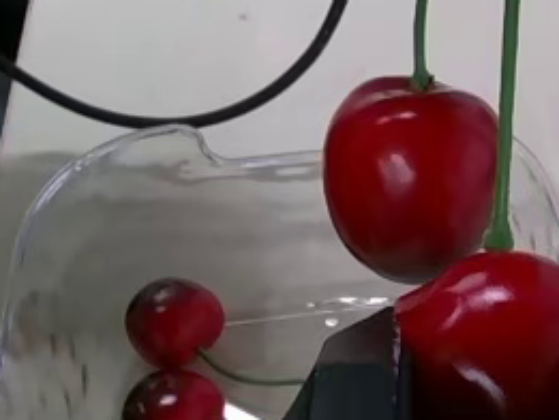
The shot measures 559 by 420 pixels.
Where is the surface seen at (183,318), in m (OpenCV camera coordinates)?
(-0.031, 0.036, 0.287)

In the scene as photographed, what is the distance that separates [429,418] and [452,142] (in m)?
0.043

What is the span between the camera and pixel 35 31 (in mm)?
433

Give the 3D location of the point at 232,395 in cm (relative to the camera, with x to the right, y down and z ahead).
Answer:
(-1.6, 6.4, 29.1)

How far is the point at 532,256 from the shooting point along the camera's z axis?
0.275 feet

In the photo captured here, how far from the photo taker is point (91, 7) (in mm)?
439

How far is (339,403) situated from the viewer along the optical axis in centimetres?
7.3

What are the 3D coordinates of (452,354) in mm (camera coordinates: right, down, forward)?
(17, 14, 80)

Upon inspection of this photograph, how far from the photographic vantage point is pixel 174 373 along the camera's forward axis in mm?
275

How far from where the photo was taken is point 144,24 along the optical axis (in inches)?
16.70

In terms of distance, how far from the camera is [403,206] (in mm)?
112

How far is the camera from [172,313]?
28.7cm

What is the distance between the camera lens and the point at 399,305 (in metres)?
0.090
